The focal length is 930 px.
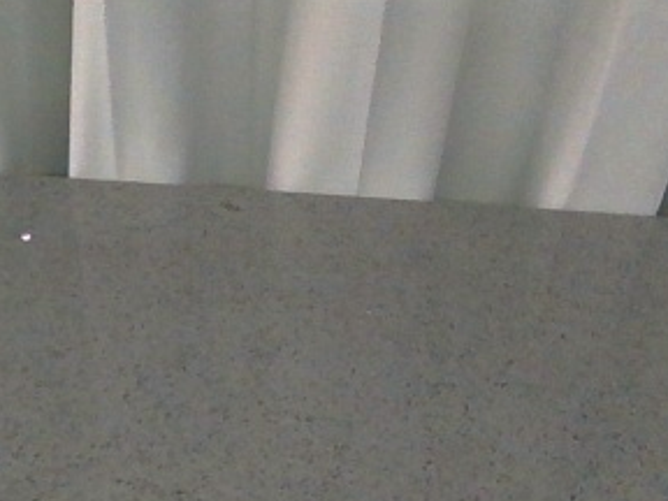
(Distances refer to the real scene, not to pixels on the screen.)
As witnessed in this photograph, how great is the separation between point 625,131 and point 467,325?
19.7 cm

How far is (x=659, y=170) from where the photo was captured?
686 millimetres

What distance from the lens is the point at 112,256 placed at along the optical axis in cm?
58.8

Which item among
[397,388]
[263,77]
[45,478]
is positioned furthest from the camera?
[263,77]

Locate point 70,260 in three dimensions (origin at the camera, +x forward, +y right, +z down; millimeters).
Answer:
(578, -169, 7)

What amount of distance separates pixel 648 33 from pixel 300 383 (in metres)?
0.321

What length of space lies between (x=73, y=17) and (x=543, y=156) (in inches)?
13.63

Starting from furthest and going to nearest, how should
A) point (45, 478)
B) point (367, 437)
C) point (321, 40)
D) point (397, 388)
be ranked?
1. point (321, 40)
2. point (397, 388)
3. point (367, 437)
4. point (45, 478)

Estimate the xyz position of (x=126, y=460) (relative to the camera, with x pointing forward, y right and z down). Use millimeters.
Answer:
(442, -101, 102)

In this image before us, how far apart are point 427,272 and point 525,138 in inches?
5.81

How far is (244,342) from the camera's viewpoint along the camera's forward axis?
0.529 m

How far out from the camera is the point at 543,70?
0.660 metres

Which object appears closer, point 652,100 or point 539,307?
point 539,307

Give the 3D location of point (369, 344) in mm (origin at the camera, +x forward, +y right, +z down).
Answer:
(539, 19, 54)

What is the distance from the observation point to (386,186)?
0.685m

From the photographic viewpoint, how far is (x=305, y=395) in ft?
1.629

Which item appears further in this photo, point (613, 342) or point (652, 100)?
point (652, 100)

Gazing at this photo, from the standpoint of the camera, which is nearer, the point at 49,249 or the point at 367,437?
the point at 367,437

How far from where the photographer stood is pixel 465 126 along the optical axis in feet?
2.220

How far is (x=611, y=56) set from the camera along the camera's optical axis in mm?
621

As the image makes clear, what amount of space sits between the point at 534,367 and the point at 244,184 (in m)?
0.274

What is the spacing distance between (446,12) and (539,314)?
20.1cm

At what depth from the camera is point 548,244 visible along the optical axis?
653 mm
